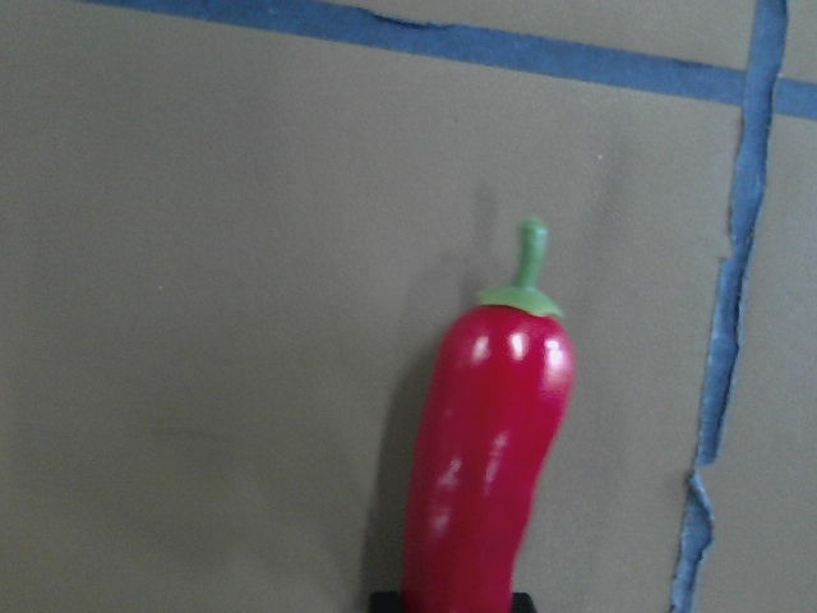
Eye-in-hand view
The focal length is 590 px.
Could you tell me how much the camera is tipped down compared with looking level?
88 deg
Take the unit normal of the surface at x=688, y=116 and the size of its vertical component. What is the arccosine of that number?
0 deg
